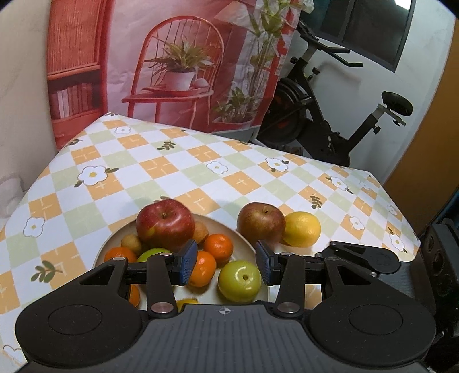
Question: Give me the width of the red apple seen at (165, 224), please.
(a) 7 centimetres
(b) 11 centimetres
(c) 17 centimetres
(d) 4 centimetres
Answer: a

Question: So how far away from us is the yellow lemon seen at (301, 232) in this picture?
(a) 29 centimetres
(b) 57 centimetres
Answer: a

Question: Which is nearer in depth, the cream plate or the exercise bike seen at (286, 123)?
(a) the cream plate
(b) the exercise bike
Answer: a

